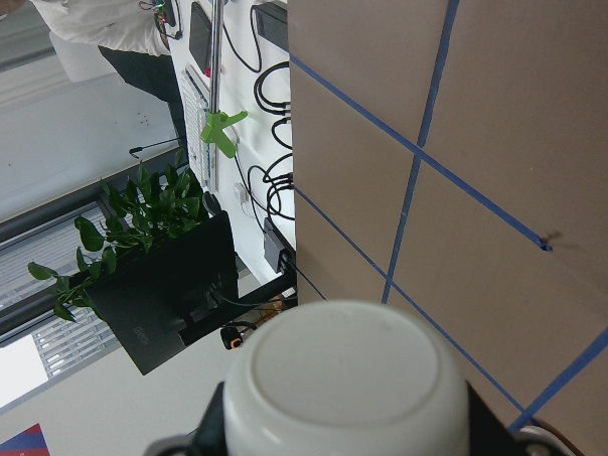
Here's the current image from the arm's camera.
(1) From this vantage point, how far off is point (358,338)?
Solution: Maybe 116 mm.
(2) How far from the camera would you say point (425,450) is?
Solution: I'd say 94 mm.
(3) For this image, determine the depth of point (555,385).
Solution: It's roughly 489 mm from the lens.
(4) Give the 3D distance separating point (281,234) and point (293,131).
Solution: Somewhere around 490 mm.
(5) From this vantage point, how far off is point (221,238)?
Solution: Estimated at 1032 mm.
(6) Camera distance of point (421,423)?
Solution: I'd say 95 mm.
